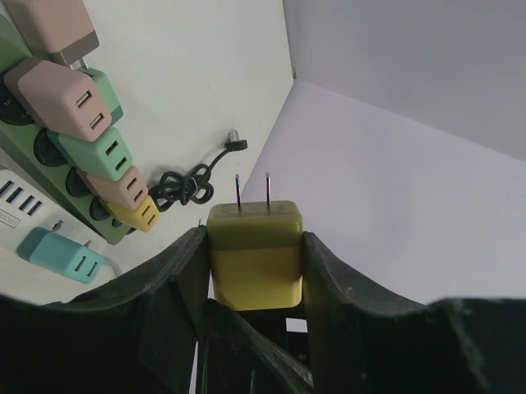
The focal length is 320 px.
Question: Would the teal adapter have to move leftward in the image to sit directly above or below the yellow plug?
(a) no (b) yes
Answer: (a) no

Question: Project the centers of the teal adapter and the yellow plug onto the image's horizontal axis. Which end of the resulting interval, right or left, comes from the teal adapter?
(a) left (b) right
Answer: (a) left

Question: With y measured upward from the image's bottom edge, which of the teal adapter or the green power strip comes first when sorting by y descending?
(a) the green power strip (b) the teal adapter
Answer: (a) the green power strip

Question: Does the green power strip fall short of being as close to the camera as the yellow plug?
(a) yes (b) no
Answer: (a) yes

